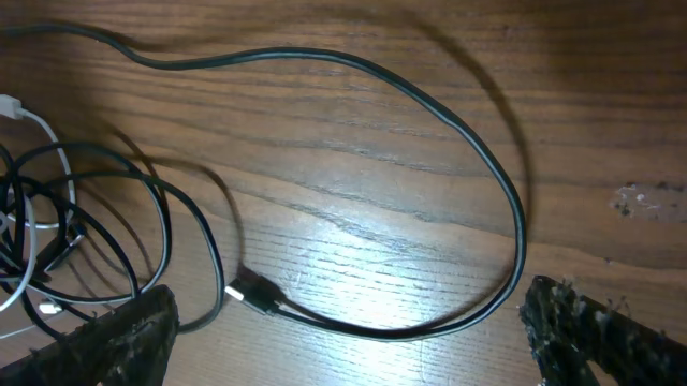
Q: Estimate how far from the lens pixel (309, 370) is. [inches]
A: 9.1
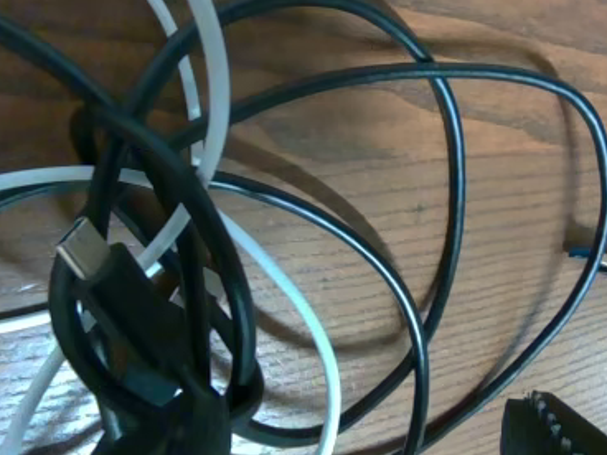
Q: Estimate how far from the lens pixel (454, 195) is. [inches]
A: 6.8
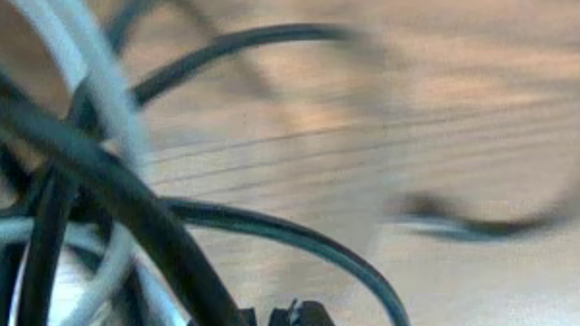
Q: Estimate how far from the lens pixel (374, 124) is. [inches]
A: 10.5
